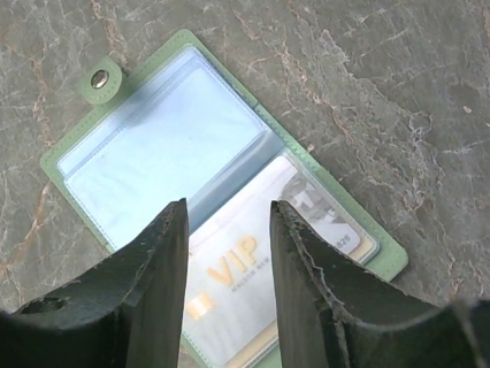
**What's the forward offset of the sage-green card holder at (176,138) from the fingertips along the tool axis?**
The approach depth from the fingertips to the sage-green card holder at (176,138) is about 7.8 centimeters.

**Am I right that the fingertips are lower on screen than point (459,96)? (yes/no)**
Yes.

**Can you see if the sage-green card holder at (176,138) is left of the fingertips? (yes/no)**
yes

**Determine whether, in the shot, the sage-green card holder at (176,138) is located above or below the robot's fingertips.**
In the shot, the sage-green card holder at (176,138) is above the robot's fingertips.

